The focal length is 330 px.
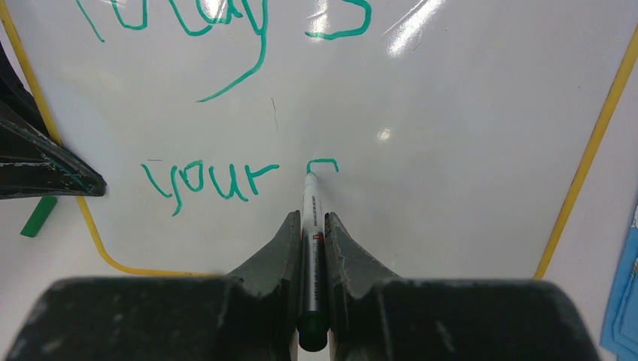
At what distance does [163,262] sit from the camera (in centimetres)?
27.2

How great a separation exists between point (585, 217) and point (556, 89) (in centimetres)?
19.2

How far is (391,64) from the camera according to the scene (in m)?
0.18

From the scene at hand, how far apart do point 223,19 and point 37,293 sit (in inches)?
11.66

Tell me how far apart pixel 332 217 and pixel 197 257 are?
174 mm

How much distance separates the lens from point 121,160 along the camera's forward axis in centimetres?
23.1

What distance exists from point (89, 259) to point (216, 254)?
0.452 feet

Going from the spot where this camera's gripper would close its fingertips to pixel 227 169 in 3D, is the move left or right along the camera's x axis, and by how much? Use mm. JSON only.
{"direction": "left", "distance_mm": 61}

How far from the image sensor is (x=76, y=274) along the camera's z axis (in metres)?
0.29

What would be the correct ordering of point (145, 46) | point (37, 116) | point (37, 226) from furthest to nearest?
point (37, 226) → point (37, 116) → point (145, 46)

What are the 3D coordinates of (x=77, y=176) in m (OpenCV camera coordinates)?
(-0.169, -0.004, 0.226)

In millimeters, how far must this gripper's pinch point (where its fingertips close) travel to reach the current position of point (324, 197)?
77

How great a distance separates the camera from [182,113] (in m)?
0.21

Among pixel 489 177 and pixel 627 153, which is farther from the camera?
pixel 627 153

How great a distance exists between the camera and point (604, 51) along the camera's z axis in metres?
0.17

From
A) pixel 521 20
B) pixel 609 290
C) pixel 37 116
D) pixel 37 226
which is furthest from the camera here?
pixel 37 226

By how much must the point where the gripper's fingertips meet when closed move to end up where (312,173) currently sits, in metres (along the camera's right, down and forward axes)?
(-0.002, -0.022, 0.070)

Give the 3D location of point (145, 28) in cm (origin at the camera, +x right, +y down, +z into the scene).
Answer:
(-10.0, -8.9, 18.7)

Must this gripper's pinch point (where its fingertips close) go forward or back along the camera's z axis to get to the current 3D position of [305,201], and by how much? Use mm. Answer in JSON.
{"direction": "forward", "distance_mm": 26}

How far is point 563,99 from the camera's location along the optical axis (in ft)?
0.60

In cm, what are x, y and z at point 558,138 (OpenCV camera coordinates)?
(14.5, -2.6, 19.3)

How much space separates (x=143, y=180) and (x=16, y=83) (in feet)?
0.31

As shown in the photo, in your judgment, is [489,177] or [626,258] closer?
[489,177]

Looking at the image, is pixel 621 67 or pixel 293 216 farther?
pixel 621 67

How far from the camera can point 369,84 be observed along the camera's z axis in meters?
0.19

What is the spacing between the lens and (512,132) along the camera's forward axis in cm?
19.4

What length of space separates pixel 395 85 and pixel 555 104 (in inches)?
3.63
